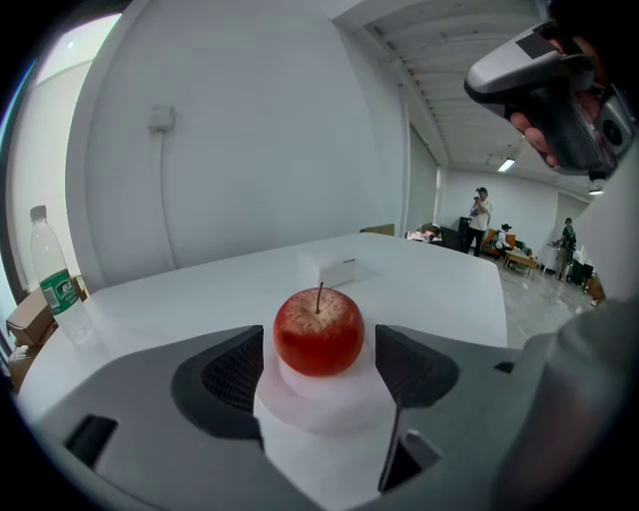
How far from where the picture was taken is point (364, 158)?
2.958 feet

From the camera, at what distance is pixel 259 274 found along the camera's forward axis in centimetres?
33.5

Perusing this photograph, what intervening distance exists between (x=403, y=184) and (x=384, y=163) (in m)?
0.506

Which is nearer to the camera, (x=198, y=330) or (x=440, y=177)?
(x=198, y=330)

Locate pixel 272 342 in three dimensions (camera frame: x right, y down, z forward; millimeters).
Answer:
(-59, 106, 159)

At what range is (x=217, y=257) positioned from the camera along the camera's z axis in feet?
1.619

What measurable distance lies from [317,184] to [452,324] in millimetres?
734

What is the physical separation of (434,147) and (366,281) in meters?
4.028

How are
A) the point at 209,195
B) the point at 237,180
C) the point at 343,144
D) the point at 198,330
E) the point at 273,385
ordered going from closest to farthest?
the point at 273,385 → the point at 198,330 → the point at 209,195 → the point at 237,180 → the point at 343,144

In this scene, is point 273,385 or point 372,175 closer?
point 273,385

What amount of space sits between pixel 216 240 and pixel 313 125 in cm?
67.5

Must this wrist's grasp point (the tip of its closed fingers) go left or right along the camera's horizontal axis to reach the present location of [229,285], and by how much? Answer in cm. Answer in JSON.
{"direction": "left", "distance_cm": 20.2}

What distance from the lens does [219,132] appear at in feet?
1.229

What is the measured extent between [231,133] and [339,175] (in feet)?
1.894

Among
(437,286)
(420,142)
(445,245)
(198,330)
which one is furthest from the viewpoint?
(420,142)

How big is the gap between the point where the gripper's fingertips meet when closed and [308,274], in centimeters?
17.6

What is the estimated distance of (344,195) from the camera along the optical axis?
0.855 m

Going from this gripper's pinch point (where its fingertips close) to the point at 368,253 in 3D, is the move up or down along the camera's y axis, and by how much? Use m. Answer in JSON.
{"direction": "up", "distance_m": 0.056}

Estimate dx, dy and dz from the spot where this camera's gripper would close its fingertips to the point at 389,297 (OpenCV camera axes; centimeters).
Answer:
(10.9, 2.2, 12.8)

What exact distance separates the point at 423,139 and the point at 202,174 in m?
3.502

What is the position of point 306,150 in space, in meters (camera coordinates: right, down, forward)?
(-0.071, -0.482, 0.616)

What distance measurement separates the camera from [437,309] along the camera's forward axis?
19.6 centimetres

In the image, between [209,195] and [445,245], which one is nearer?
[209,195]

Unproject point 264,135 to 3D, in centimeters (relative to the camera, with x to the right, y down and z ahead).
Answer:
(-22.4, -46.5, 47.9)

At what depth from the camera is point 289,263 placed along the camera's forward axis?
395 mm

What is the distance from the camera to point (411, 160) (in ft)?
6.095

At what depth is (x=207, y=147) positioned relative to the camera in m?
0.369
